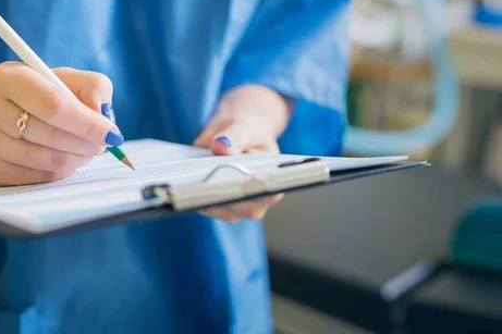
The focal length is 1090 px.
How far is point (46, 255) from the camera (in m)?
0.800
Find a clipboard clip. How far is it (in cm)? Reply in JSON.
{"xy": [240, 184], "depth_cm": 60.9}
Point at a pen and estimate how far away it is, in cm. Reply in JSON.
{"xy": [21, 47], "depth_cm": 64.6}
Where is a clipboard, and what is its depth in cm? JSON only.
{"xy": [161, 193], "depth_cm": 59.1}
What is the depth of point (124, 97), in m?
0.860
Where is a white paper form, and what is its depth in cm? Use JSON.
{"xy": [93, 183], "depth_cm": 67.4}
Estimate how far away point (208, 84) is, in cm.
86.2
